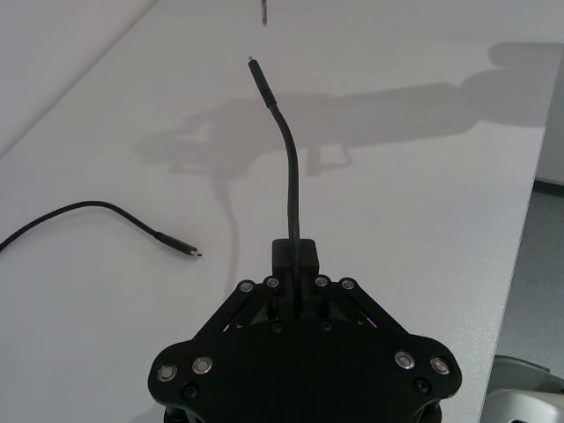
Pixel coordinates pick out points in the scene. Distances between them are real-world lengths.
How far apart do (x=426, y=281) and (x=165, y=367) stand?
200 mm

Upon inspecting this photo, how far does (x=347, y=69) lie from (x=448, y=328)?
298 millimetres

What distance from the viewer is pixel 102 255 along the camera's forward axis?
0.284m

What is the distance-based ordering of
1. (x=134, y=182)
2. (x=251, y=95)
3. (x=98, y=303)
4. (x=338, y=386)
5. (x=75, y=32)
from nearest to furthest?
(x=338, y=386) → (x=98, y=303) → (x=134, y=182) → (x=251, y=95) → (x=75, y=32)

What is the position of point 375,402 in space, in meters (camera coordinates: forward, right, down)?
(0.088, 0.024, 0.048)

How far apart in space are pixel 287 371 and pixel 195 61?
426 mm

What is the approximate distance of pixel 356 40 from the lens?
43.4cm

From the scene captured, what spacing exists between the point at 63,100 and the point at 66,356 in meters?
0.316

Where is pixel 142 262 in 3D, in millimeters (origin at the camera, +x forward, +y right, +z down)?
(274, -110, 39)

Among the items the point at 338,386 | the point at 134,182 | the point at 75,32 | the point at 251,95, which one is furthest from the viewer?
the point at 75,32

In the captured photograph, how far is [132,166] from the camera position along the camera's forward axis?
326 mm

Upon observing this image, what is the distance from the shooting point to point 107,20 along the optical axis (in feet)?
1.586

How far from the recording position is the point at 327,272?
0.251 metres

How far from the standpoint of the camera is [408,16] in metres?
0.460

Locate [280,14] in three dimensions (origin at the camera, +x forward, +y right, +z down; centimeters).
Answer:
(48.5, -0.1, -28.0)

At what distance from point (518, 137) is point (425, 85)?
10.9 centimetres

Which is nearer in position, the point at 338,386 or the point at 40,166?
the point at 338,386

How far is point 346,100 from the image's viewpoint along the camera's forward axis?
0.364 m

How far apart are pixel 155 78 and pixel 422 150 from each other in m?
0.317

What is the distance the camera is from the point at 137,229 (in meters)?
0.291

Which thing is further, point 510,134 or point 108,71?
point 108,71

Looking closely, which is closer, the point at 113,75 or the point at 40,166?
the point at 40,166

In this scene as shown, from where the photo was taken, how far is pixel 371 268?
0.252 meters
